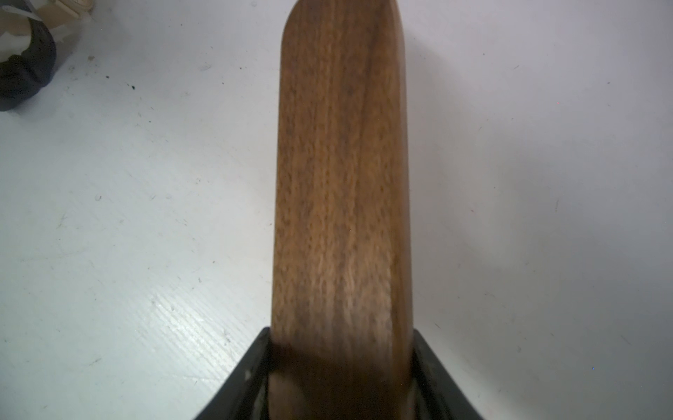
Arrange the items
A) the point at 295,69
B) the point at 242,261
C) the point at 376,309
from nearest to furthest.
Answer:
1. the point at 376,309
2. the point at 295,69
3. the point at 242,261

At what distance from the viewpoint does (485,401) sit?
155 mm

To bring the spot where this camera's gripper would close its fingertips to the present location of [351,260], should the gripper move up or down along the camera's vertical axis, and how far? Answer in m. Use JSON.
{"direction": "up", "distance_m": 0.035}

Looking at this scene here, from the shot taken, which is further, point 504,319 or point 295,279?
point 504,319

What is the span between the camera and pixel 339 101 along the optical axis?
0.276ft

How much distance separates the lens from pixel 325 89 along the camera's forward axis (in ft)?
0.284

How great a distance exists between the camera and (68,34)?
0.168 meters

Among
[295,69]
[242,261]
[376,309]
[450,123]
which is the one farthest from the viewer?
[450,123]

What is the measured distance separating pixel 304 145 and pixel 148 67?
0.165 meters

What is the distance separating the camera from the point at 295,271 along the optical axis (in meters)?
0.082

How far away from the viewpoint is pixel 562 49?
0.193 meters

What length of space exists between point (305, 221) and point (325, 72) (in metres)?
0.052

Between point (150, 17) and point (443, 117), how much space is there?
22.8 centimetres

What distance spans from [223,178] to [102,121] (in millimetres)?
91

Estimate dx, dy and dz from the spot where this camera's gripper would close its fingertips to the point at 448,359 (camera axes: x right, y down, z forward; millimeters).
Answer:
(73, 43, 62)

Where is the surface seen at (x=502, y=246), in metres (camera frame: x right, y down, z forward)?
(0.117, 0.025, 0.168)

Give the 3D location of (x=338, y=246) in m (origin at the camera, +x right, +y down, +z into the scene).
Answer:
(0.000, 0.012, 0.078)

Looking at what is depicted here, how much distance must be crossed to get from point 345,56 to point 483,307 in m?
0.169

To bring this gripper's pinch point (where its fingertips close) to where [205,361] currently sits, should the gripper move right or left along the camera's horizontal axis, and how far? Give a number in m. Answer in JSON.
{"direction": "left", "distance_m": 0.084}

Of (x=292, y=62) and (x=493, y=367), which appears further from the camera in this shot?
(x=493, y=367)

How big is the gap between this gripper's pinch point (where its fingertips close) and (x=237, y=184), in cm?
11.6

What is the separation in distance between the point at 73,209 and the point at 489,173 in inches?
11.28

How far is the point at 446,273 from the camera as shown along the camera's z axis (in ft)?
0.537

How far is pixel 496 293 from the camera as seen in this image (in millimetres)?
164

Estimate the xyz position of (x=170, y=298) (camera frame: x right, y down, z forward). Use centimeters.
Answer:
(-10.8, 5.3, 15.1)

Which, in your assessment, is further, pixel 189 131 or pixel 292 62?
pixel 189 131

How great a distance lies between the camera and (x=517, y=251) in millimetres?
169
